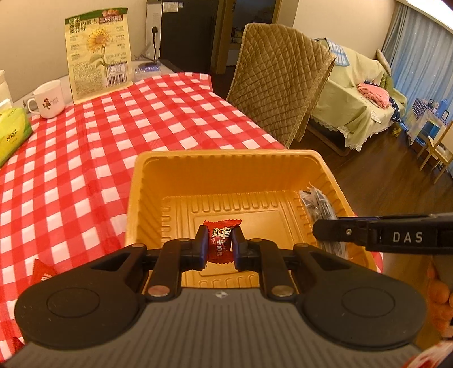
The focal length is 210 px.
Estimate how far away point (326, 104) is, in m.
1.67
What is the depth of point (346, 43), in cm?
189.4
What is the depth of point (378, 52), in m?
2.47
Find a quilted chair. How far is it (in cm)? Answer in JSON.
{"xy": [280, 82], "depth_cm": 77.9}
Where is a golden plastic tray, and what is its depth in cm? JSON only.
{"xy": [226, 158], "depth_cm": 28.7}
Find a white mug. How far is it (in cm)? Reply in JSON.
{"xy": [48, 99], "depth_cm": 36.9}
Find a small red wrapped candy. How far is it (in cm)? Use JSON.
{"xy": [220, 241], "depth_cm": 13.4}
